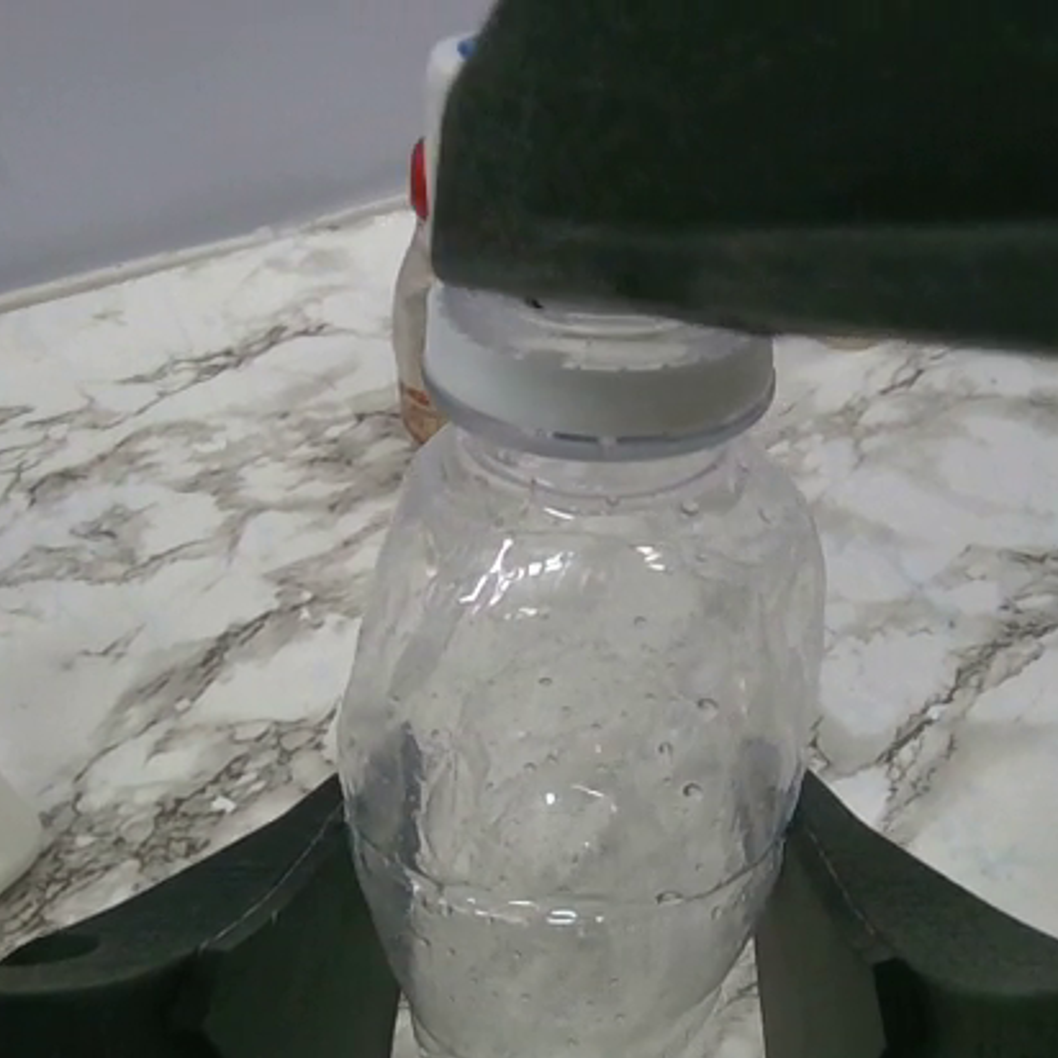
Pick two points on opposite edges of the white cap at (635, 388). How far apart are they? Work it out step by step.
Actual size ~ 3.0 cm
Edge pixels: (425, 356), (763, 408)
Size in pixels = sqrt((763 - 425)**2 + (408 - 356)**2) = 342 px
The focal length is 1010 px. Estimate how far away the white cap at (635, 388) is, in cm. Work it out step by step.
Distance = focal length * actual size / size in pixels = 1010 * 3.0 / 342 = 8.9 cm
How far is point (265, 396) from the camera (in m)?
0.483
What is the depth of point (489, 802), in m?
0.095
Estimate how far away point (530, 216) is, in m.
0.060
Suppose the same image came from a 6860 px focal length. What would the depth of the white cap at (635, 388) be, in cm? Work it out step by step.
Distance = focal length * actual size / size in pixels = 6860 * 3.0 / 342 = 60.2 cm
